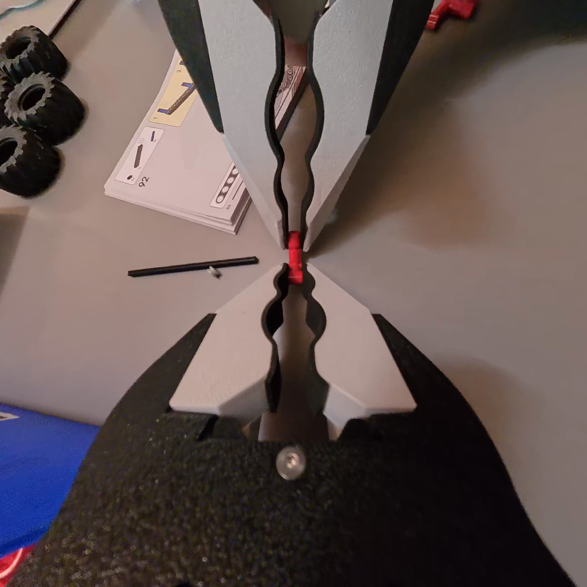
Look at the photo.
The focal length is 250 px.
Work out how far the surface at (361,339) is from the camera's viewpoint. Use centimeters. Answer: It's 9 cm away.
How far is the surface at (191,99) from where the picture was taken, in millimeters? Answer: 206 mm or so.
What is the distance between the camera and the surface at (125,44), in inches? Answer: 10 in, roughly.
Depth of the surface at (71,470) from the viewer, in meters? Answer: It's about 0.09 m away.
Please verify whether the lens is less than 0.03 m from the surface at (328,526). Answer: no
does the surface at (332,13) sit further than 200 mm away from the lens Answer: no
